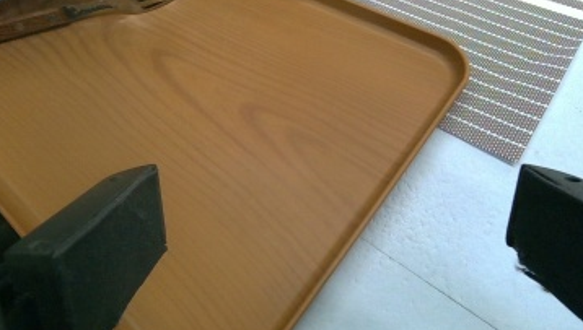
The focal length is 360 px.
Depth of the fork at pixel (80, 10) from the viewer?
~30.9 cm

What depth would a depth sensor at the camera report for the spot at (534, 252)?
~8.5 cm

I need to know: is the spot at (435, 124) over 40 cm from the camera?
no

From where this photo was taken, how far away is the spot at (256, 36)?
~27.7 cm

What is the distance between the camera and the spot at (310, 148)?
~22.0 cm

